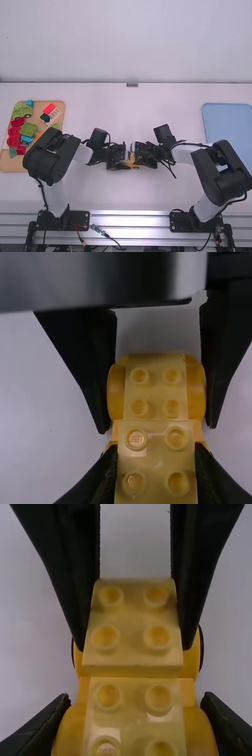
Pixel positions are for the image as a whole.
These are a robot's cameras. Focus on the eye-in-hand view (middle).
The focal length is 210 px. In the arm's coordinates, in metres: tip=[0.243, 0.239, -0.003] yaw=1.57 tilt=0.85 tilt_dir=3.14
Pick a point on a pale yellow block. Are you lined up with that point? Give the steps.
Pale yellow block: pixel (155, 464)
Going straight down, the gripper lands at: (157, 456)
Offset right in the image ≈ 0.000 m
Offset up in the image ≈ -0.003 m
Image right, in the arm's axes = (cos(yaw), sin(yaw)) = (cos(1.57), sin(1.57)) = (0.001, 1.000)
Image up, in the arm's axes = (-sin(yaw), cos(yaw)) = (-1.000, 0.001)
Move = offset right × image right + offset up × image up = 0.000 × (0.001, 1.000) + (-0.003) × (-1.000, 0.001) = (0.003, 0.000) m
Target = tip + move = (0.243, 0.239) + (0.003, 0.000) = (0.246, 0.239) m
Length of the move = √(0.003² + 0.000²) = 0.003 m
Lined up (within 0.02 m)? 0.003 < 0.02, so yes
